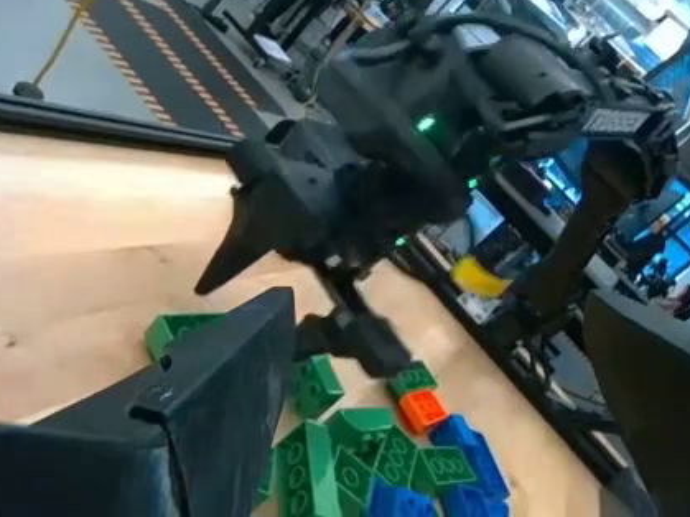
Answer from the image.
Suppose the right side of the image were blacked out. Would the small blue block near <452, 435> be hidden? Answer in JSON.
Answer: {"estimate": "yes"}
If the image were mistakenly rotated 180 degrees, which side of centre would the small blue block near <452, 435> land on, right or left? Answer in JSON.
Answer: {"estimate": "left"}
